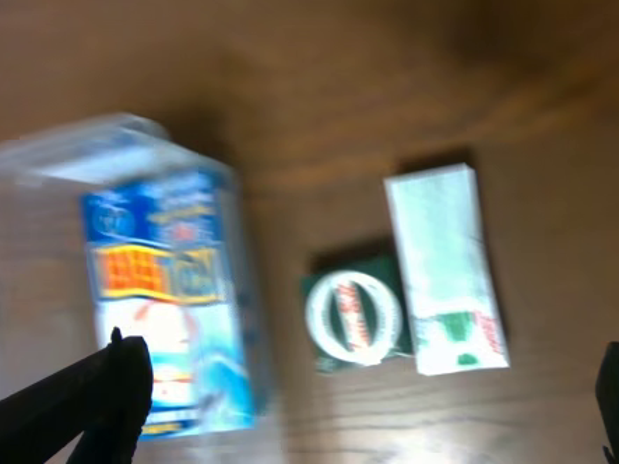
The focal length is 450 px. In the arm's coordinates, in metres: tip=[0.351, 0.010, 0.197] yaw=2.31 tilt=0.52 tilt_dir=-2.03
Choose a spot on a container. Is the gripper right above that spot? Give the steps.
Container: pixel (11, 295)
Going straight down, the gripper lands at: (436, 285)
Error right in the picture ≈ -0.341 m
Error up in the picture ≈ -0.022 m
Picture right, in the arm's axes = (cos(yaw), sin(yaw)) = (cos(2.31), sin(2.31)) = (-0.674, 0.739)
Picture up, in the arm's axes = (-sin(yaw), cos(yaw)) = (-0.739, -0.674)
Move = error right × picture right + error up × picture up = -0.341 × (-0.674, 0.739) + (-0.022) × (-0.739, -0.674) = (0.246, -0.237) m
New position = tip + move = (0.351, 0.010) + (0.246, -0.237) = (0.597, -0.227) m
Distance to move = √(0.246² + (-0.237)²) = 0.342 m
Lined up (within 0.02 m)? 0.342 ≥ 0.02, so no
